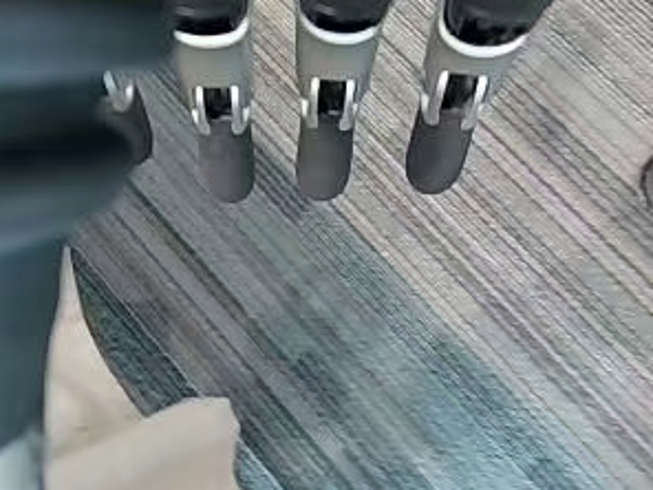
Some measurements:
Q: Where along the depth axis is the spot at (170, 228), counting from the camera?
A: about 68.6 cm
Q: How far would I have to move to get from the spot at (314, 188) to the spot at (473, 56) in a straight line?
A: about 7.0 cm
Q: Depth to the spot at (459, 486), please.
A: about 58.6 cm
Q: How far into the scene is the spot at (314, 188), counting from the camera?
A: about 19.2 cm
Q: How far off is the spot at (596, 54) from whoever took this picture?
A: about 57.6 cm
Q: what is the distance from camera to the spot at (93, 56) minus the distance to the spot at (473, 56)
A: about -7.4 cm
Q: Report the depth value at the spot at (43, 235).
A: about 5.9 cm
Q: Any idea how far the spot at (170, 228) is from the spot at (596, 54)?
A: about 41.2 cm
